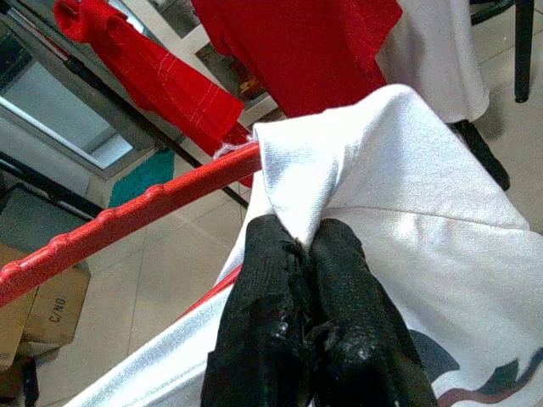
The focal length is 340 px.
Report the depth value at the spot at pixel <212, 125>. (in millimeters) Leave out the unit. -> 640
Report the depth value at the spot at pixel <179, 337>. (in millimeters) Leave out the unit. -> 122
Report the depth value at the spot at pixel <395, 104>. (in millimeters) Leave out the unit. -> 104
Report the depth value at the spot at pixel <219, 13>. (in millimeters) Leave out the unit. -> 700
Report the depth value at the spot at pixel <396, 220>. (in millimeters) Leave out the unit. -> 118
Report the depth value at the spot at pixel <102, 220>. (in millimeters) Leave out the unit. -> 122
